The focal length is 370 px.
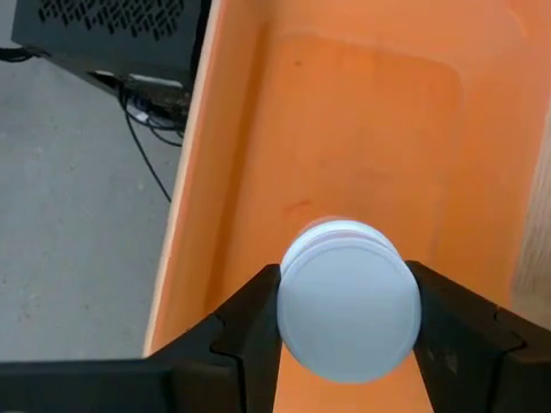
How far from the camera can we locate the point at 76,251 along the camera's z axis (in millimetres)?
1059

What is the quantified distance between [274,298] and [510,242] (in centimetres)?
16.3

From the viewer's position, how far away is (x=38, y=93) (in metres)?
1.078

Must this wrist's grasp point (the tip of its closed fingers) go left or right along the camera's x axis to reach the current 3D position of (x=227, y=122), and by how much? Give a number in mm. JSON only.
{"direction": "left", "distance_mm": 41}

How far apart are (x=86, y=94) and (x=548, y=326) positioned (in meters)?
1.159

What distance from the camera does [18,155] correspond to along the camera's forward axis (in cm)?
108.3

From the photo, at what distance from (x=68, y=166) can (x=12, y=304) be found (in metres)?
0.415

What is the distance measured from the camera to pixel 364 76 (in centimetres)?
19.7

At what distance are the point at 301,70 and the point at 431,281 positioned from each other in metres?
0.146

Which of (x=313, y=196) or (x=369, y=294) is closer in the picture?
(x=369, y=294)

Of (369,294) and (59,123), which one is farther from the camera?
(59,123)

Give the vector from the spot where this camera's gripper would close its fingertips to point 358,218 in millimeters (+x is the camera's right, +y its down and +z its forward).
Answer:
(26, -14, 89)

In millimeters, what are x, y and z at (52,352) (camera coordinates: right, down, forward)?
(-615, 405, 1063)

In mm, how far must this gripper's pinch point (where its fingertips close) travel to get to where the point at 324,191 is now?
95

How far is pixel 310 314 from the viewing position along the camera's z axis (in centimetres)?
9.1

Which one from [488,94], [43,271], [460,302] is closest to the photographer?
[460,302]

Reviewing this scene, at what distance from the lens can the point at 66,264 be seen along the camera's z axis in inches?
41.82

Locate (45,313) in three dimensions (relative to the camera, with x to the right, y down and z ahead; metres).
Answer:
(-0.635, 0.297, 1.067)

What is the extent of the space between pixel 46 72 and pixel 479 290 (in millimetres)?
1227

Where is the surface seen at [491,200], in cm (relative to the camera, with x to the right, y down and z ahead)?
(11.6, -0.3, 19.1)

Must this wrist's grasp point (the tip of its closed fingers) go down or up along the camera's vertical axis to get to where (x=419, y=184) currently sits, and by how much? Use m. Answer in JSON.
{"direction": "up", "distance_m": 0.032}

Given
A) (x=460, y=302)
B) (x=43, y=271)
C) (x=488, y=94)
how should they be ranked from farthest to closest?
(x=43, y=271)
(x=488, y=94)
(x=460, y=302)

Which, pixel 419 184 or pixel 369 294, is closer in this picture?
pixel 369 294

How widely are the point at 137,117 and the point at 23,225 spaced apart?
2.038 ft

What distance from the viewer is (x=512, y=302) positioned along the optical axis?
19.0 cm

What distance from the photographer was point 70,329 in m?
1.058

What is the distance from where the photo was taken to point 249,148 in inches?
7.84
